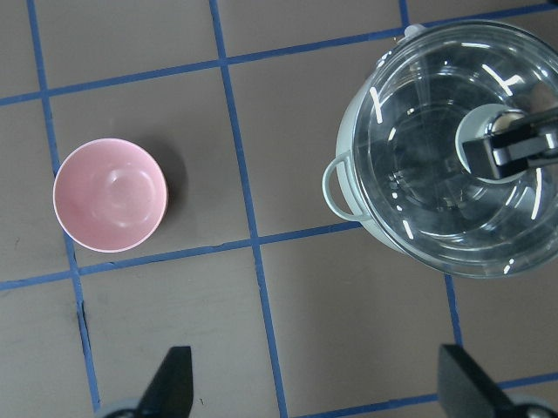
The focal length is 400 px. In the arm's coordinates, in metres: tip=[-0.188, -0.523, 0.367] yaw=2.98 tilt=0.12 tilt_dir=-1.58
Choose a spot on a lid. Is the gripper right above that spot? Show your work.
Lid: at (442, 89)
Where the gripper would land: (296, 256)
Error right in the image ≈ 0.167 m
Error up in the image ≈ 0.195 m
Image right, in the arm's axes = (cos(yaw), sin(yaw)) = (cos(2.98), sin(2.98)) = (-0.987, 0.161)
Image up, in the arm's axes = (-sin(yaw), cos(yaw)) = (-0.161, -0.987)
Move = error right × image right + error up × image up = 0.167 × (-0.987, 0.161) + 0.195 × (-0.161, -0.987) = (-0.196, -0.166) m
New position = tip + move = (-0.188, -0.523) + (-0.196, -0.166) = (-0.384, -0.689) m
Distance to move = √((-0.196)² + (-0.166)²) = 0.257 m
Lined up (within 0.02 m)? 0.257 ≥ 0.02, so no
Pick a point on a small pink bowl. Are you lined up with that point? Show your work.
Small pink bowl: at (109, 192)
Where the gripper would land: (296, 256)
Error right in the image ≈ -0.240 m
Error up in the image ≈ 0.087 m
Image right, in the arm's axes = (cos(yaw), sin(yaw)) = (cos(2.98), sin(2.98)) = (-0.987, 0.161)
Image up, in the arm's axes = (-sin(yaw), cos(yaw)) = (-0.161, -0.987)
Move = error right × image right + error up × image up = -0.240 × (-0.987, 0.161) + 0.087 × (-0.161, -0.987) = (0.223, -0.125) m
New position = tip + move = (-0.188, -0.523) + (0.223, -0.125) = (0.035, -0.648) m
Distance to move = √(0.223² + (-0.125)²) = 0.256 m
Lined up (within 0.02 m)? 0.256 ≥ 0.02, so no
